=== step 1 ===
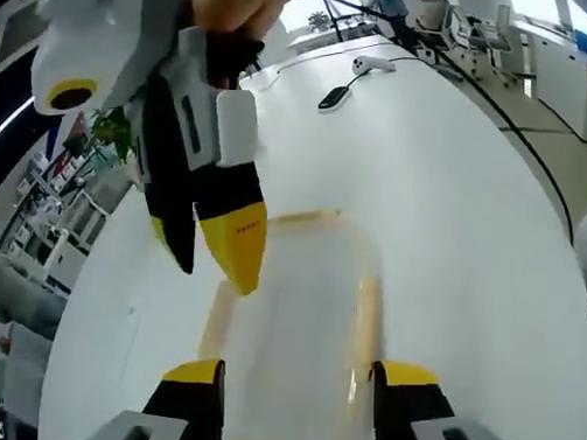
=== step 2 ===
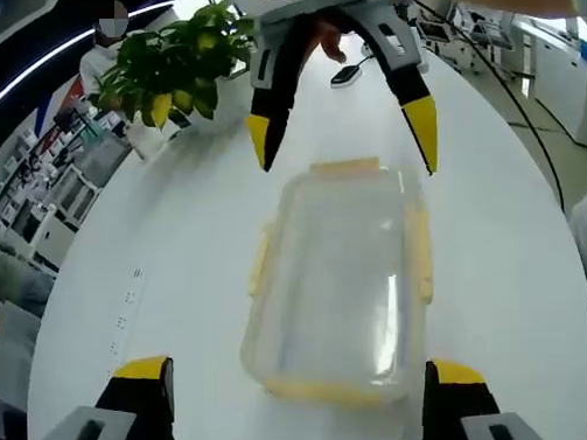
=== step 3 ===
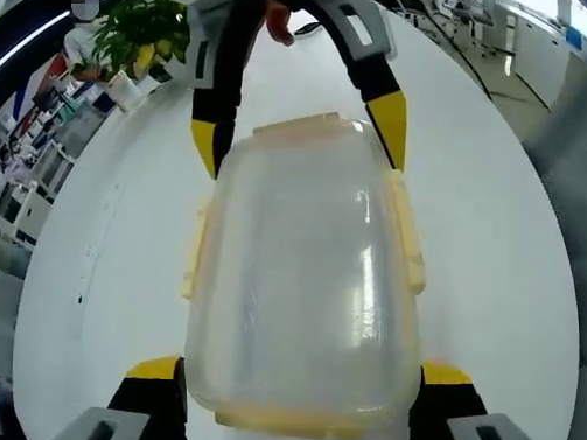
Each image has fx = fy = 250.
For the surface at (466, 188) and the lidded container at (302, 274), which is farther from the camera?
The surface at (466, 188)

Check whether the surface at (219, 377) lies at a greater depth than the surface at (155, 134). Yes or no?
No

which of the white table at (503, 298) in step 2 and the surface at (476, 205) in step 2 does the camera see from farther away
The surface at (476, 205) in step 2

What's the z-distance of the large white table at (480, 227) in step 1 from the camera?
19.4 centimeters

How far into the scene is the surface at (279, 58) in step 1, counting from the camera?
407.4 centimeters

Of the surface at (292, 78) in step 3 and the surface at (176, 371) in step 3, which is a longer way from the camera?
The surface at (292, 78) in step 3

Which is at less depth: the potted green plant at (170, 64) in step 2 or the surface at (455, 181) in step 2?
The surface at (455, 181) in step 2

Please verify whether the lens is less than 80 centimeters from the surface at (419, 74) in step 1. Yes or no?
Yes

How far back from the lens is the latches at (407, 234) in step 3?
10.0 centimeters

